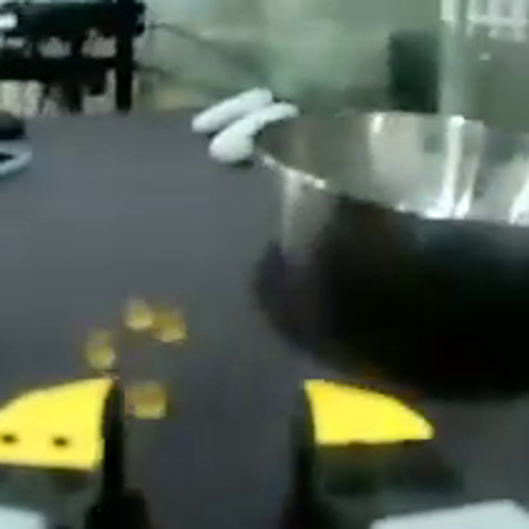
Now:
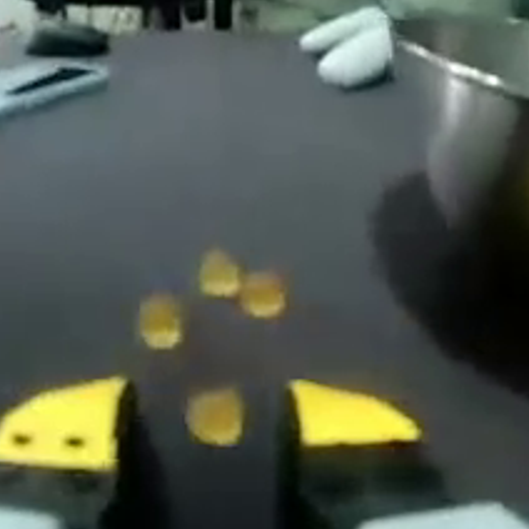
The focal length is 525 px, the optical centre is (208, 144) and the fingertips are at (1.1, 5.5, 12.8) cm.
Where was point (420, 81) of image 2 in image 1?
[270, 179]
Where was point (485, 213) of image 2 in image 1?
[326, 270]
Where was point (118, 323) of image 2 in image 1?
[69, 351]
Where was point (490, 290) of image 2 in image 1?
[344, 320]
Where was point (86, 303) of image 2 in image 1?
[39, 338]
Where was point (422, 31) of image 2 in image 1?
[279, 134]
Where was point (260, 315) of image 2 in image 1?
[169, 342]
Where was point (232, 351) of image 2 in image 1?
[150, 368]
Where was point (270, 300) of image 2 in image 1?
[175, 331]
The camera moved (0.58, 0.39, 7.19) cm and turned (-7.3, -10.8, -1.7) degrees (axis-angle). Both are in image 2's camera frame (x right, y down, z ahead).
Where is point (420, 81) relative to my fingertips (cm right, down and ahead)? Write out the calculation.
Match in image 1: (270, 179)
Lens distortion: too large to triangulate
Depth by eye: about 14.1 cm
Right of the camera: about 6.1 cm
Down from the camera: about -1.8 cm
Offset = (right, down, depth) - fingertips = (6.1, -1.8, 14.1) - (1.1, 5.5, 12.8) = (5.0, -7.3, 1.3) cm
If I closed now, would that point be between the fingertips? no
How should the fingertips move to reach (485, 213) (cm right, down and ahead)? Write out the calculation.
Match in image 1: (326, 270)
Lens distortion: too large to triangulate
Depth by eye: about 13.3 cm
Right of the camera: about 7.8 cm
Down from the camera: about 1.9 cm
Offset = (right, down, depth) - fingertips = (7.8, 1.9, 13.3) - (1.1, 5.5, 12.8) = (6.7, -3.6, 0.5) cm
If I closed now, would that point be between the fingertips? no
